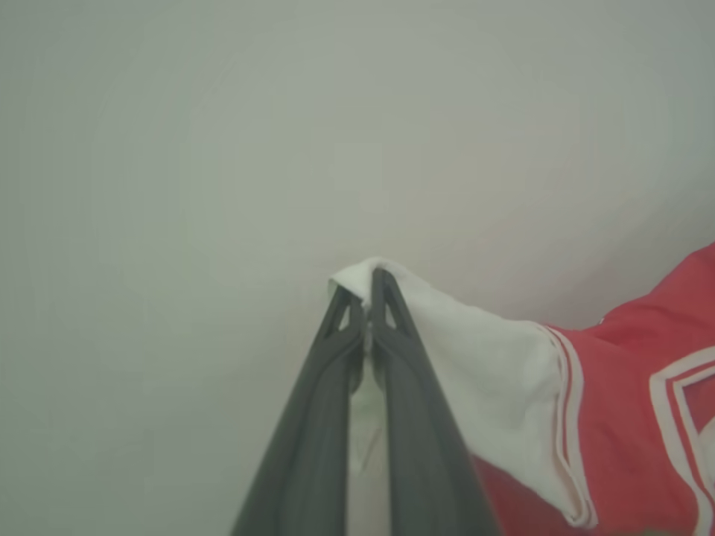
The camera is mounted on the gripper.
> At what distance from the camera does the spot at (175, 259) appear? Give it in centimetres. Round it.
28 centimetres
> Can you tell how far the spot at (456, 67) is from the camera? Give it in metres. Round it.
0.27 metres
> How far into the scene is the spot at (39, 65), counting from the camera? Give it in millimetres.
224 millimetres
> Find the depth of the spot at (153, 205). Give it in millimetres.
264 millimetres
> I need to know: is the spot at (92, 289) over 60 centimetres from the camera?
no
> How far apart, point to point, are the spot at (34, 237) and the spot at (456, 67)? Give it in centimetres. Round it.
33 centimetres
